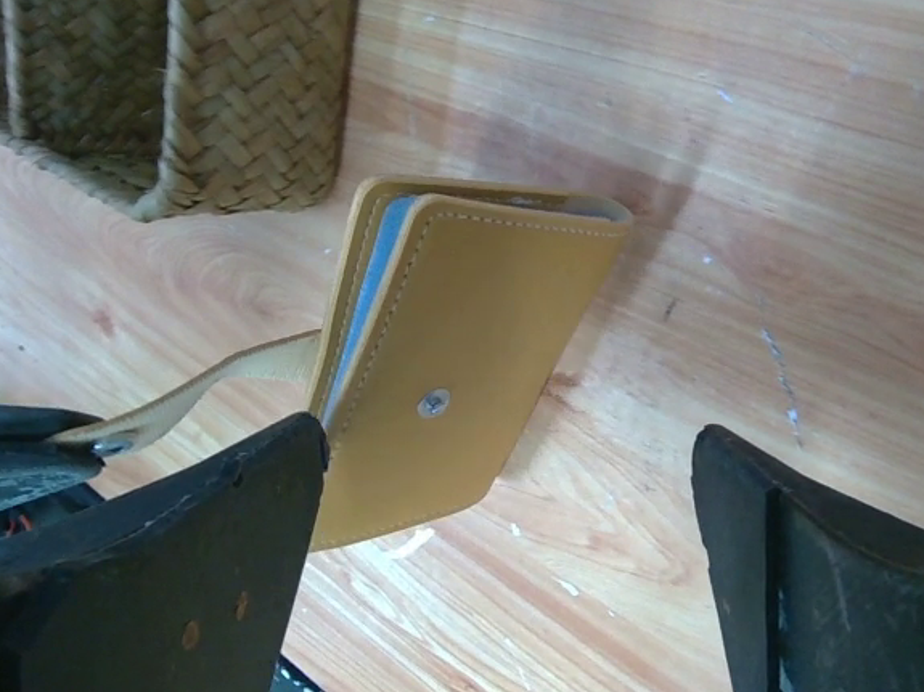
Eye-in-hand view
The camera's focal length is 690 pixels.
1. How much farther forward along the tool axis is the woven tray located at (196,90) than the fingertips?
About 88 millimetres along the axis.
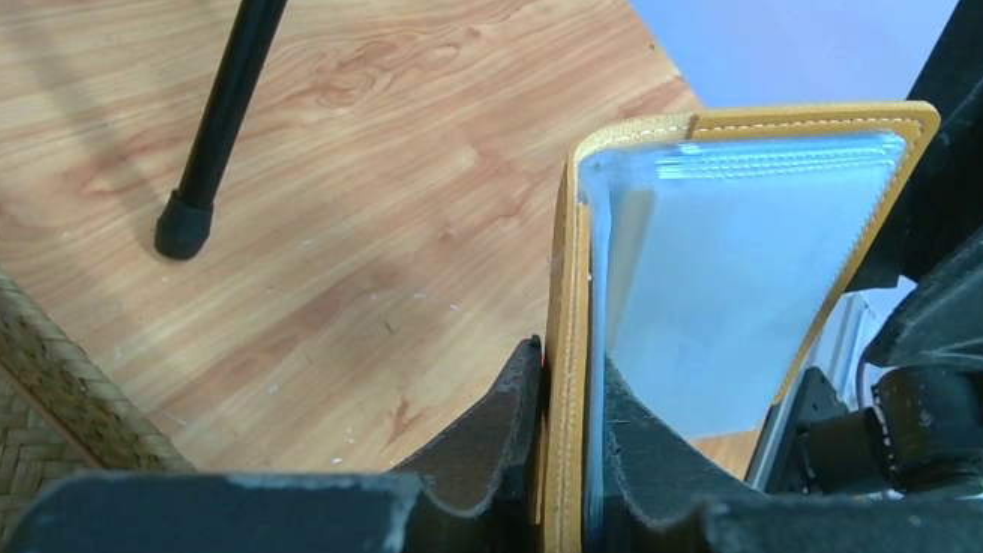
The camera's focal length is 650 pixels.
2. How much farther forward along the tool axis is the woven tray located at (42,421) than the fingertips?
About 16 millimetres along the axis.
